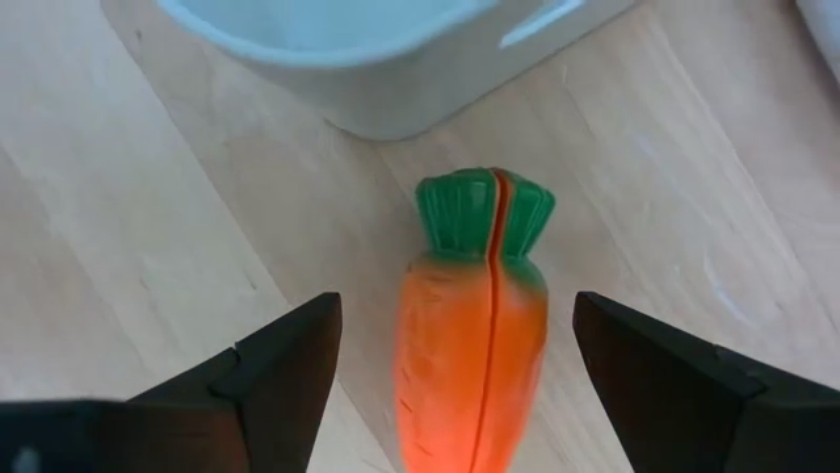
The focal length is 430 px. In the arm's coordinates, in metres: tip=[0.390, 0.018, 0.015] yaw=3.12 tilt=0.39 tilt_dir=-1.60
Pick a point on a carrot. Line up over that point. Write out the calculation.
Carrot: at (473, 342)
Spot straight below the gripper: (462, 314)
Gap right in the image ≈ 0.001 m
Gap up in the image ≈ -0.004 m
Image right, in the arm's axes = (cos(yaw), sin(yaw)) = (cos(3.12), sin(3.12)) = (-1.000, 0.022)
Image up, in the arm's axes = (-sin(yaw), cos(yaw)) = (-0.022, -1.000)
Move = gap right × image right + gap up × image up = 0.001 × (-1.000, 0.022) + (-0.004) × (-0.022, -1.000) = (-0.001, 0.004) m
Target = tip + move = (0.390, 0.018) + (-0.001, 0.004) = (0.389, 0.022) m
Length of the move = √((-0.001)² + 0.004²) = 0.004 m
Lined up already (within 0.02 m)? 0.004 < 0.02, so yes
